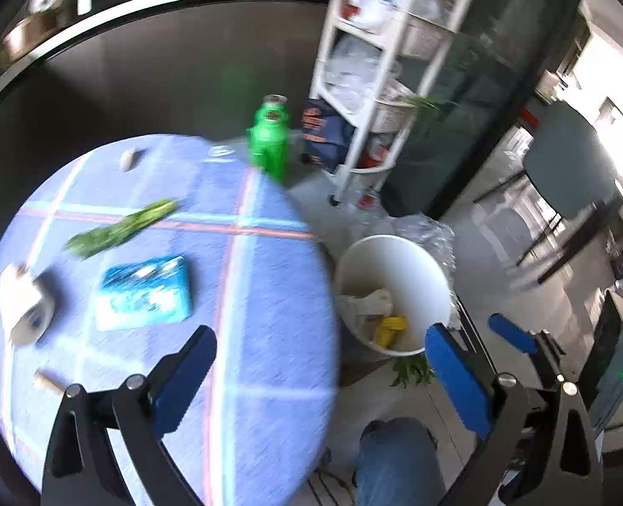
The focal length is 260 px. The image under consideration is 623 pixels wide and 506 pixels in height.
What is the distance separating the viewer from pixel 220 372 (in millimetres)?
189

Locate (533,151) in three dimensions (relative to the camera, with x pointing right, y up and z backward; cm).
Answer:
(106.6, 49.4, -82.7)

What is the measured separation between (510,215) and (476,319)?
0.98 meters

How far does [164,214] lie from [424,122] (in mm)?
826

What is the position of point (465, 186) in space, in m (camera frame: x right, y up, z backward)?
(0.524, 0.230, -0.750)

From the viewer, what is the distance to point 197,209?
26.6 centimetres

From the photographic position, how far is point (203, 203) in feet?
0.89

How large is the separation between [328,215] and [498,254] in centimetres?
98.4

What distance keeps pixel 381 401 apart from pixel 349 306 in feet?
1.52

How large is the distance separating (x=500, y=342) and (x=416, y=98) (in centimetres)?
106.1

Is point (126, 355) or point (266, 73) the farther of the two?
point (266, 73)

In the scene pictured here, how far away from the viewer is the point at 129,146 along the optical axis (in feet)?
0.99

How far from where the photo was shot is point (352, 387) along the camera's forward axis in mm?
726

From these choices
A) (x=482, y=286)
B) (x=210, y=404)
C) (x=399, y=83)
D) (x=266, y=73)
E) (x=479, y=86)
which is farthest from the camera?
(x=482, y=286)

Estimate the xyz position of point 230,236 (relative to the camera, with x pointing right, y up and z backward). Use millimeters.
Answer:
(-83, 16, -255)

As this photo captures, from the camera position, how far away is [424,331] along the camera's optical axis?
41.5 centimetres

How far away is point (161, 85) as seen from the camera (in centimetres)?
70.4

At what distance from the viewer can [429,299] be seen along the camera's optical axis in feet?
1.42

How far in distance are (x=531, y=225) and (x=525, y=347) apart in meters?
1.94

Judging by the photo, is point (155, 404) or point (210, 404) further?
point (210, 404)

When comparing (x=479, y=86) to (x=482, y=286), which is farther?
(x=482, y=286)

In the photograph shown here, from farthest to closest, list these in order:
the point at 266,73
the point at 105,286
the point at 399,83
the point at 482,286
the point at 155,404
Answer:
1. the point at 482,286
2. the point at 266,73
3. the point at 399,83
4. the point at 105,286
5. the point at 155,404

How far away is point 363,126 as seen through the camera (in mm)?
713
